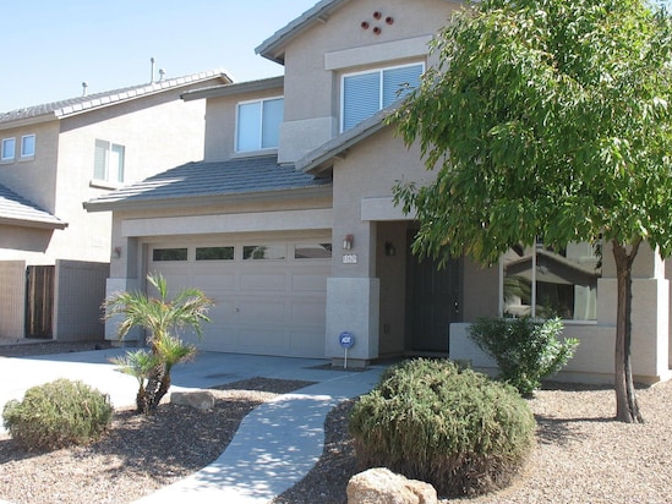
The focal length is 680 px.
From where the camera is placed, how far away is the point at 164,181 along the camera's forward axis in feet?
53.5

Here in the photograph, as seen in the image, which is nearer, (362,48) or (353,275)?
(353,275)

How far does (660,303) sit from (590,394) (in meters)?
1.81

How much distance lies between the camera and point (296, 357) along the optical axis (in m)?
13.8

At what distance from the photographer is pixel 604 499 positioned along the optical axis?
5.40 meters

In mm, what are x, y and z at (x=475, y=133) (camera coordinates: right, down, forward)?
(1455, -1231, 7036)

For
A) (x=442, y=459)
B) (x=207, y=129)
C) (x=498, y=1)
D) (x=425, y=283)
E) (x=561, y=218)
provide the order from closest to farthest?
(x=442, y=459) < (x=561, y=218) < (x=498, y=1) < (x=425, y=283) < (x=207, y=129)

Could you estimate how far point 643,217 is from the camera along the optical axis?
6.55 meters

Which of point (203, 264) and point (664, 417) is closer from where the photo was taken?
point (664, 417)

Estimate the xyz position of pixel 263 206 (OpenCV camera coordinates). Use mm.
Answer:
(-1476, -938, 13841)

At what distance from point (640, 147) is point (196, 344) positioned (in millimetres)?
11133

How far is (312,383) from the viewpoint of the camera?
10470 mm

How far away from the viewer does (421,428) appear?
18.2 feet

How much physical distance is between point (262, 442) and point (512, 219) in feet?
11.5

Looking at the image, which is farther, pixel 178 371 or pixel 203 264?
pixel 203 264

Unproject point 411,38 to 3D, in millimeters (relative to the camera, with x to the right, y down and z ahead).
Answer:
(1573, -4425, 14009)

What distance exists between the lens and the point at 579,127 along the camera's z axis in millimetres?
6328

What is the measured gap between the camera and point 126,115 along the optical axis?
21.5 m

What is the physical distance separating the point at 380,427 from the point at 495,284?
7692mm

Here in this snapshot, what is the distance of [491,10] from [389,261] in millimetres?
6833

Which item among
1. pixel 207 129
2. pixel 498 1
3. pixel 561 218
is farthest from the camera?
pixel 207 129

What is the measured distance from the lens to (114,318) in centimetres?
1623

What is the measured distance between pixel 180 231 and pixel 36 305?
533 centimetres
